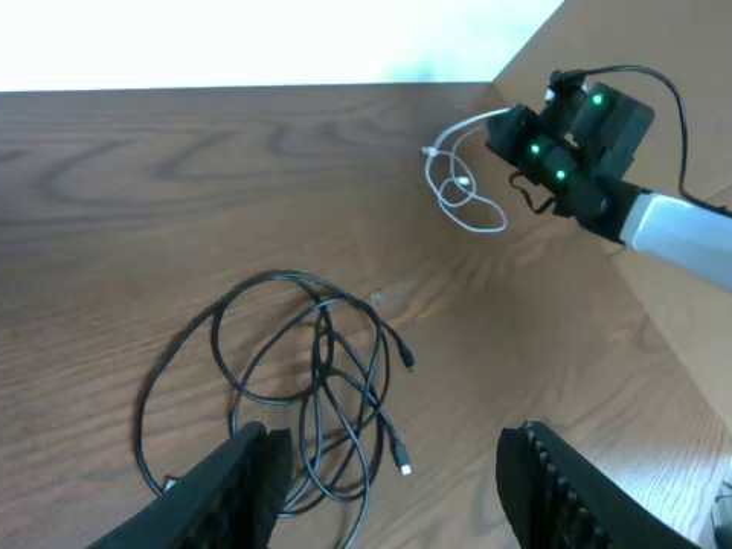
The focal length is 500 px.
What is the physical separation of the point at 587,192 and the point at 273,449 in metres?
0.46

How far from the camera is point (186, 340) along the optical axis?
1.426 ft

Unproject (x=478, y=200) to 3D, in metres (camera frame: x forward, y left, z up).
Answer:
(0.752, -0.173, 0.113)

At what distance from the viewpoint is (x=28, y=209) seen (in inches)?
16.56

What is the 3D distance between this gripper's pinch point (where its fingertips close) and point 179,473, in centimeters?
34.6

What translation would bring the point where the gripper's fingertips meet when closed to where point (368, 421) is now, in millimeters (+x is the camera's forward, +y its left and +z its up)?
(381, 2, -107)

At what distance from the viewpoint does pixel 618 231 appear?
45.3 cm

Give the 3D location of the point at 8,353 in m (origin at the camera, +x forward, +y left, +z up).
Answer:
(0.368, 0.255, -0.056)

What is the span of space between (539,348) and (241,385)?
41.4 centimetres

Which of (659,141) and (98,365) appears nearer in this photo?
(98,365)

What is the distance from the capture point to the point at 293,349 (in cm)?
48.1

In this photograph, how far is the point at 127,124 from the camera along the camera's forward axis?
1.654ft

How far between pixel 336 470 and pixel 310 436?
3.8cm

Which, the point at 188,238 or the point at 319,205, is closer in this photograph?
the point at 188,238

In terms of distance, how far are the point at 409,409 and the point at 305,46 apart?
0.44 metres

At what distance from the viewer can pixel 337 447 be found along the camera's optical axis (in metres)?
0.46

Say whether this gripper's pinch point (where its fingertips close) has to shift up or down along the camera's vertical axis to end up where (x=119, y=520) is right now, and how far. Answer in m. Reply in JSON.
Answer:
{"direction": "down", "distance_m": 0.137}

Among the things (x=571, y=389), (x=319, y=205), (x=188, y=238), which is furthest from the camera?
(x=571, y=389)

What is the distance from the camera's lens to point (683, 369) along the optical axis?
841mm

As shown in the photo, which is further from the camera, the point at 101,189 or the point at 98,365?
the point at 101,189

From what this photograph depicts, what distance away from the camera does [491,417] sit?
1.857ft

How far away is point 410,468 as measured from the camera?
19.00 inches

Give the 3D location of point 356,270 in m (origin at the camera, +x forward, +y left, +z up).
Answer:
(0.565, 0.010, 0.004)

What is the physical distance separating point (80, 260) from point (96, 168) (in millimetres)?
96

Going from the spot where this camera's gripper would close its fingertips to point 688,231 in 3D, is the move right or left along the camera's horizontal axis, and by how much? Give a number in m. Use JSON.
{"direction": "right", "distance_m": 0.269}

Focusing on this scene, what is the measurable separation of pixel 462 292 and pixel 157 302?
0.37 metres

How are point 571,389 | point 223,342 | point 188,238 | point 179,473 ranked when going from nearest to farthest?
point 179,473, point 223,342, point 188,238, point 571,389
